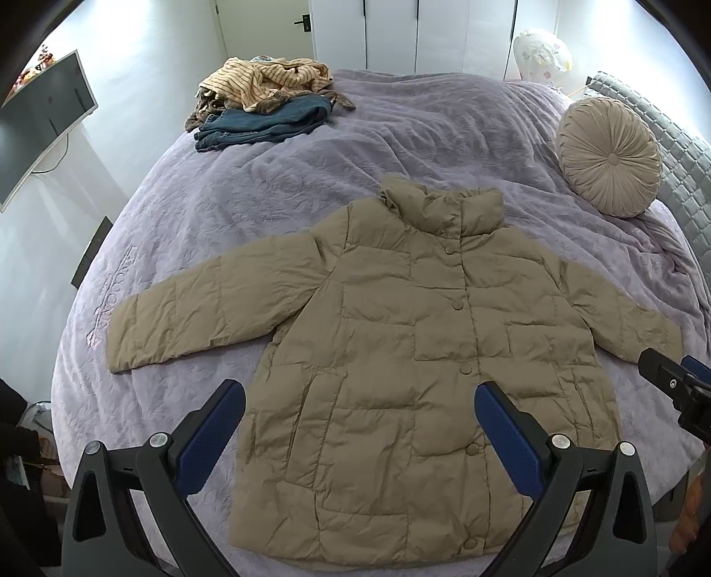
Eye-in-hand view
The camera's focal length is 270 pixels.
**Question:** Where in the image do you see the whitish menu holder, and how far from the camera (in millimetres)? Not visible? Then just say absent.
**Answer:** absent

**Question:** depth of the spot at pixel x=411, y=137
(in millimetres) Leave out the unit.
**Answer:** 621

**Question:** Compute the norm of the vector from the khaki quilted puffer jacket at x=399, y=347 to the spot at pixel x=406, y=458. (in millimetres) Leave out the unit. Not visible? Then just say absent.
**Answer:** 138

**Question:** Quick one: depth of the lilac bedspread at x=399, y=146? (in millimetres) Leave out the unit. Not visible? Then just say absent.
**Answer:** 620

